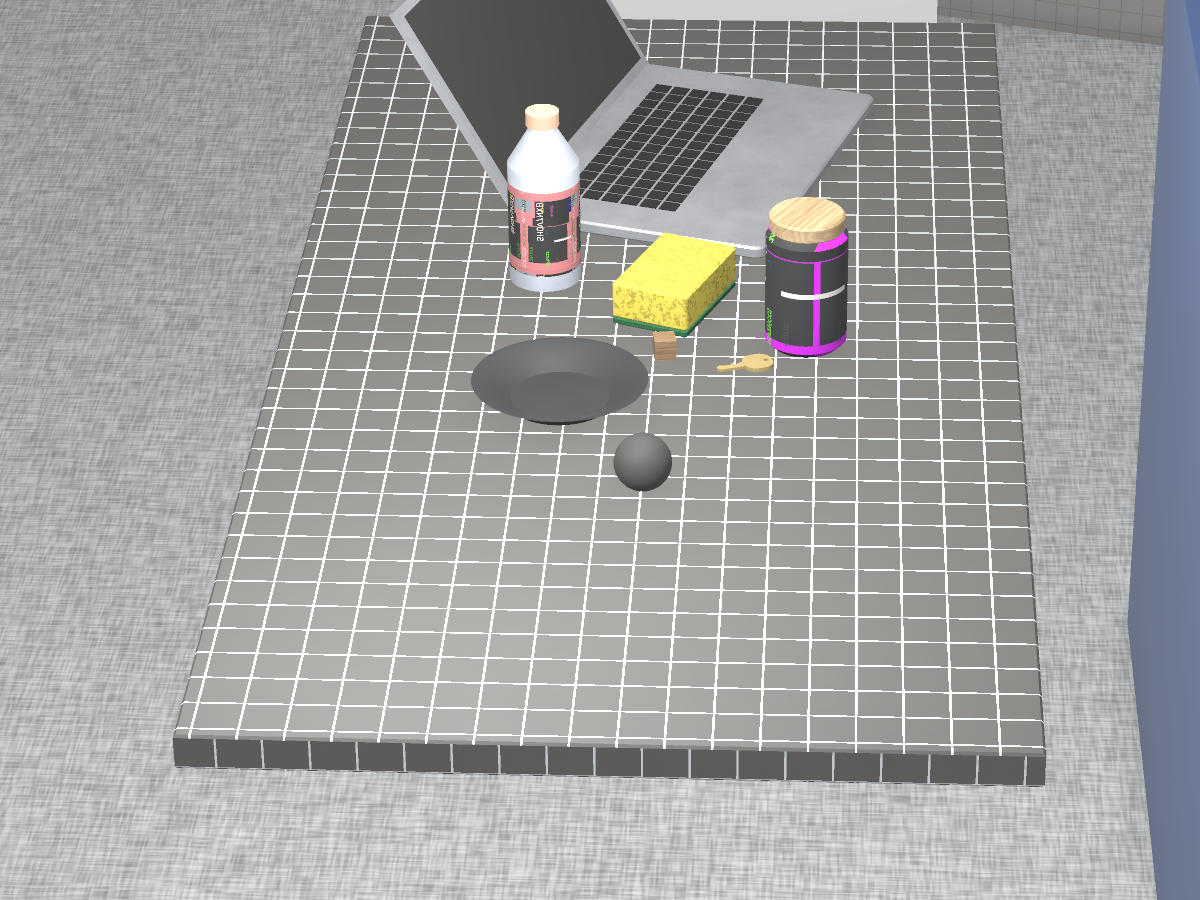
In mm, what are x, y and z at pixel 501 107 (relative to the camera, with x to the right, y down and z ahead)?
(-92, -321, 3786)

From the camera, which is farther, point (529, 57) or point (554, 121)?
point (529, 57)

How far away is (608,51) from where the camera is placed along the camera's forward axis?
3.983 m

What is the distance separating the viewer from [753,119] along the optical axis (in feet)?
12.864

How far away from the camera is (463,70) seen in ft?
12.315

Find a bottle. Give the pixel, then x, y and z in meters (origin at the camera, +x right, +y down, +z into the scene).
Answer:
[544, 206], at (-0.049, -0.216, 3.592)

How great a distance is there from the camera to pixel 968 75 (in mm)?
4034

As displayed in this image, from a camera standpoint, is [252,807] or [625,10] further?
[625,10]

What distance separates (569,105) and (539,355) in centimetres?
46.0

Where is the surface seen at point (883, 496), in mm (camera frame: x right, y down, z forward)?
(232, 38, 3308)

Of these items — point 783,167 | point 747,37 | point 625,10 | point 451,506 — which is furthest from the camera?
point 625,10

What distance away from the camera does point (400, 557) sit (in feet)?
10.607

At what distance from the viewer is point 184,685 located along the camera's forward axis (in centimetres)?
441.4

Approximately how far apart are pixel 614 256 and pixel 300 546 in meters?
0.572

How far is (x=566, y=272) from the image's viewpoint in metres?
3.632

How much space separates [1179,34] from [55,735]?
140.4 centimetres

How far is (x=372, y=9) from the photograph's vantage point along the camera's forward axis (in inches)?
237.40

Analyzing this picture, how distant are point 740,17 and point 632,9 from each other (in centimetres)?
15.7

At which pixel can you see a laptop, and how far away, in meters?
(629, 117), 3.926 meters
